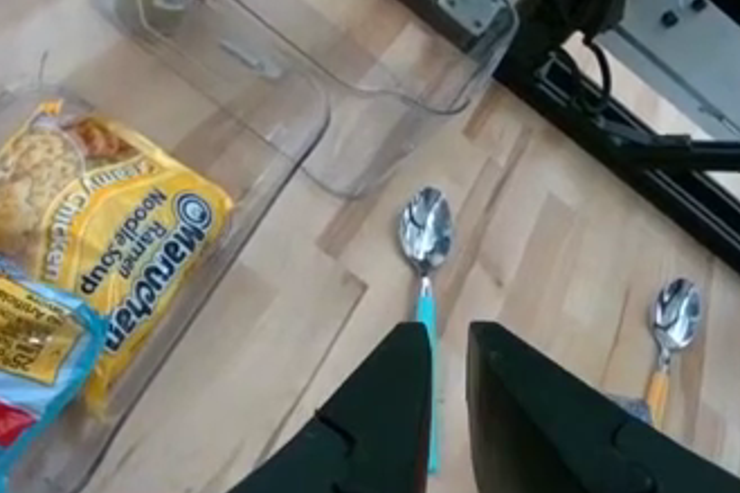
Question: How far does the yellow ramen packet at (86, 203) sit to either side of the jaws? In cm, please. Round it. Leave out the unit. Positive means right.
Answer: -15

Question: how far is the yellow ramen packet at (86, 203) in front of gripper along the direction its pointing
In cm, please. Round it. Leave out the unit.
Answer: 22

Question: What is the depth gap between the gripper fingertips and the spoon at (426, 219), along the approach direction only? In cm, please. Round it. Leave out the unit.
Answer: 37

